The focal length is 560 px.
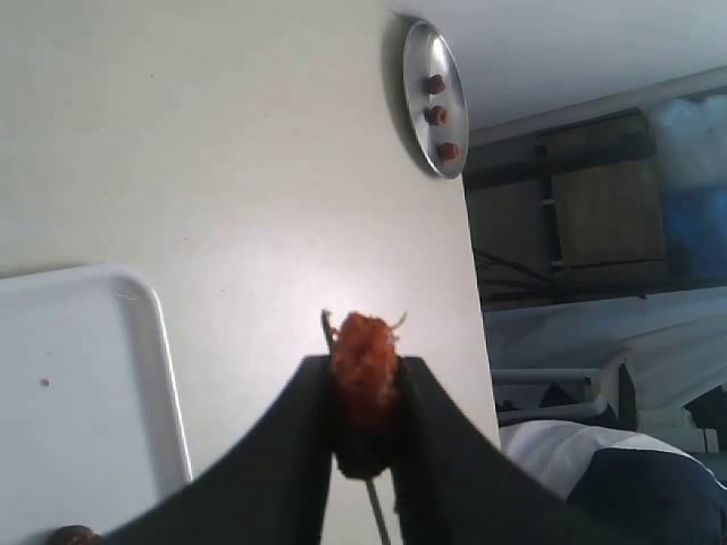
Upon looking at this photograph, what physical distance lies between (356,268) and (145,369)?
0.253 metres

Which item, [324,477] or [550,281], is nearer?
[324,477]

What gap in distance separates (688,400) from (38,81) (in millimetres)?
2255

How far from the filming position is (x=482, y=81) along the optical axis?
1040 millimetres

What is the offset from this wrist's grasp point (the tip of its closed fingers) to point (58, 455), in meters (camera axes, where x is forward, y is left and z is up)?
(0.161, 0.152, -0.072)

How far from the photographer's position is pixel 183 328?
0.358 metres

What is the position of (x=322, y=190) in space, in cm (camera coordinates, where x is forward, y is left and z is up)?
(51.2, 3.6, 5.2)

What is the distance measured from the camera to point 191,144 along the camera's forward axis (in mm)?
385

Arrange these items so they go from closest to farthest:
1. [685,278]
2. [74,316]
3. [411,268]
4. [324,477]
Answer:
[324,477], [74,316], [411,268], [685,278]

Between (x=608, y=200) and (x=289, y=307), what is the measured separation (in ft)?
11.089

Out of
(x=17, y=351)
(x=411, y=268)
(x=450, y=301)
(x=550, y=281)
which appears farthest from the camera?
(x=550, y=281)

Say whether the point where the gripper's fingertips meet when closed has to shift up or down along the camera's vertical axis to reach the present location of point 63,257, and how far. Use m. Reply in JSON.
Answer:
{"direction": "up", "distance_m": 0.026}

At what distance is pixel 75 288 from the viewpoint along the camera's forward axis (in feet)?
0.980

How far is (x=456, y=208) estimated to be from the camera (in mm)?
789

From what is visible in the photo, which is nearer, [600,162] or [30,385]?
[30,385]

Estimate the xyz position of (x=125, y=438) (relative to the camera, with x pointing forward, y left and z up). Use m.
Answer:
(0.313, 0.131, -0.107)

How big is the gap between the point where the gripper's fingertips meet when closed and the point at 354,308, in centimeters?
41.4

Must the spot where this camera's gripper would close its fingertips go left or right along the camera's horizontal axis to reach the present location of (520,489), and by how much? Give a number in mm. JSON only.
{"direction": "right", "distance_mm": 18}

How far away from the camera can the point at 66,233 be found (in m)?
0.302

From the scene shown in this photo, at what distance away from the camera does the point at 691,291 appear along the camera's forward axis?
2002 millimetres

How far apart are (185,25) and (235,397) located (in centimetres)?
26.4

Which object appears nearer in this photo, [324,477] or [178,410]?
[324,477]

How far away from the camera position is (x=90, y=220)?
31.4cm

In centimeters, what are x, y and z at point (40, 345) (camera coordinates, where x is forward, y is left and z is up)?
(28.0, 15.9, -4.9)

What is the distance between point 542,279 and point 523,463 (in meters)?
1.400

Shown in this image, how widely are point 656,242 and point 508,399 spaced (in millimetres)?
2096

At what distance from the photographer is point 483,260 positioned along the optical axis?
2652mm
